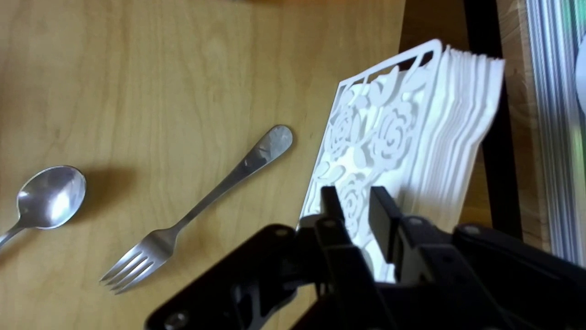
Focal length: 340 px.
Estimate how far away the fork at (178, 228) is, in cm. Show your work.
True size ≈ 21.0 cm
Edge pixels: (110, 288), (291, 132)
Size in pixels = √((291 − 110)² + (288 − 132)²) = 239 px
Distance = focal length × true size ÷ size in pixels = 340 × 21.0 ÷ 239 = 29.9 cm
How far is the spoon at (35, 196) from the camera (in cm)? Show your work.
True size ≈ 4.2 cm
Edge pixels: (29, 178), (48, 229)
Size in pixels = √((48 − 29)² + (229 − 178)²) = 54 px
Distance = focal length × true size ÷ size in pixels = 340 × 4.2 ÷ 54 = 26.4 cm
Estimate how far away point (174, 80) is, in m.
0.289
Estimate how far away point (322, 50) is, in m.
0.316
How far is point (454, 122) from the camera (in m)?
0.169
